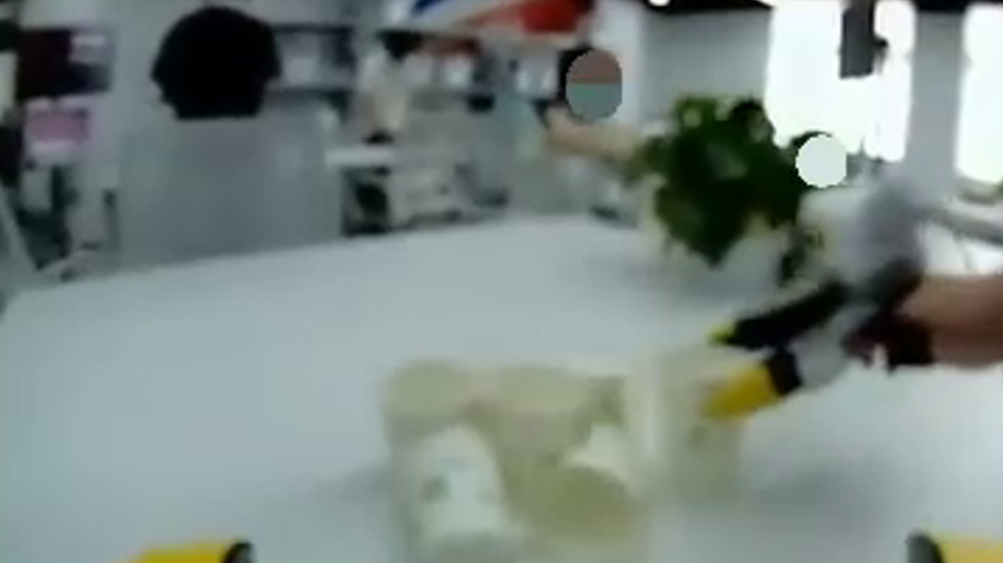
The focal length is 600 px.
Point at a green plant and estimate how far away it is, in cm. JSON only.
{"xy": [724, 177], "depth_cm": 79.4}
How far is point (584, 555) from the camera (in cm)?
34.8
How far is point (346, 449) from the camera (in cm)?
44.4
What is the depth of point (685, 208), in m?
0.880
